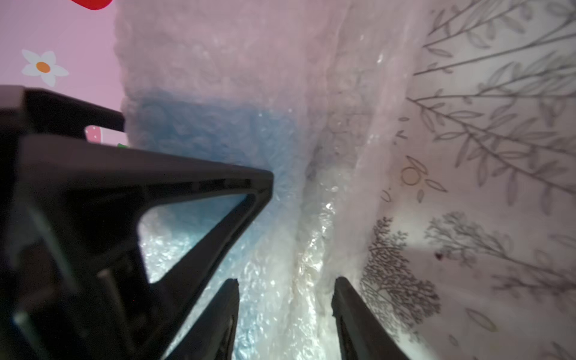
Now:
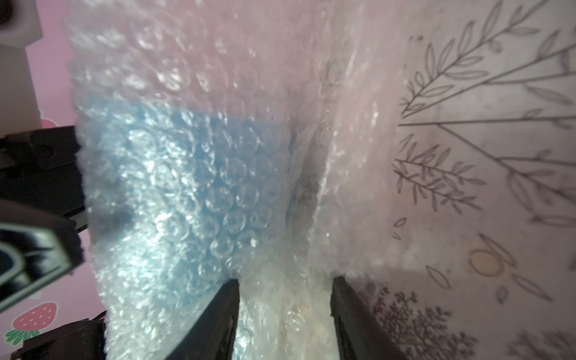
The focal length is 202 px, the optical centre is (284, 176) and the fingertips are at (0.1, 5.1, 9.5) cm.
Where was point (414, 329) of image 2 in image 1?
[370, 238]
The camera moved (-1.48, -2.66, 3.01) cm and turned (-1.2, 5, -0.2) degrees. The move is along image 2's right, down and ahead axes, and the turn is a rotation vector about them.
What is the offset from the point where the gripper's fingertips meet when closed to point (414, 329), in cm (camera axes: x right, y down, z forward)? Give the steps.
In image 1: (370, 238)
Lens distortion: small
Corrected for the turn = (370, 238) rotated by (1.2, -5, 0.2) degrees = (349, 232)
Disparity in y = 232 - 329 = -97 px
Pixels from centre = 232 - 176 = 56 px
Depth = (focal length × move down - pixels from centre × move ahead) / disparity = (202 × (-2.66) - 56 × 3.01) / (-97) = (-537.32 - 168.56) / (-97) = -705.88 / (-97) = 7.3 cm
Right of the camera ≈ 4.7 cm
Down from the camera ≈ 5.1 cm
Offset = (right, down, depth) - fingertips = (4.7, 5.1, 7.3) - (0.1, 5.1, 9.5) = (4.6, 0.0, -2.2) cm
Would closing now pinch that exact spot? maybe
